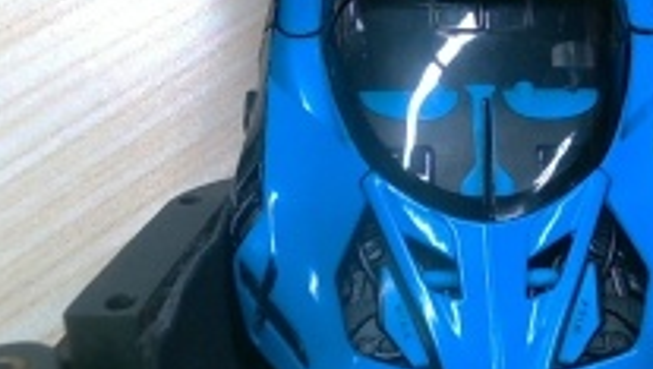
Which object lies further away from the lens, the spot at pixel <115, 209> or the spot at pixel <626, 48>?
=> The spot at pixel <115, 209>.
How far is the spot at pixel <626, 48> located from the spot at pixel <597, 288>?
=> 1.3 inches.
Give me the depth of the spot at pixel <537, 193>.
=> 3.1 inches.
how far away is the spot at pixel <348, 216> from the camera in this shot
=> 3.1 inches.
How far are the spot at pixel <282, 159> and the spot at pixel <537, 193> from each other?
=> 1.2 inches.
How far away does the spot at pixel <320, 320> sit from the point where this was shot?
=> 3.0 inches.
